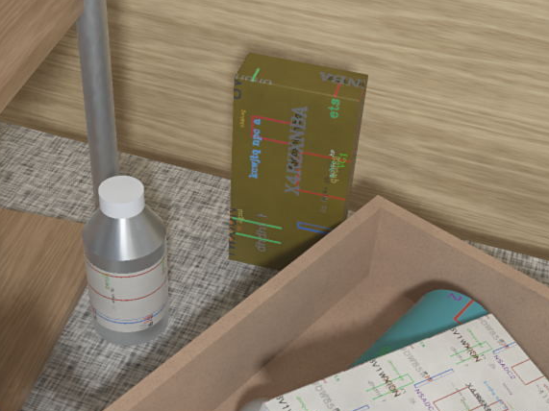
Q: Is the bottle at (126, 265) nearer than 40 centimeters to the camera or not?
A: no
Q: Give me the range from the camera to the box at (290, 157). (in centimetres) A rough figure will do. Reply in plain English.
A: From the viewpoint of this photo, the box at (290, 157) is 64 centimeters away.
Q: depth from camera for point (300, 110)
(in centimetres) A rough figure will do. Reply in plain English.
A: Looking through the camera, point (300, 110) is about 61 centimeters away.
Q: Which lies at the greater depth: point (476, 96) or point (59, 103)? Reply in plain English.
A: As for point (476, 96) and point (59, 103), the farther away is point (59, 103).
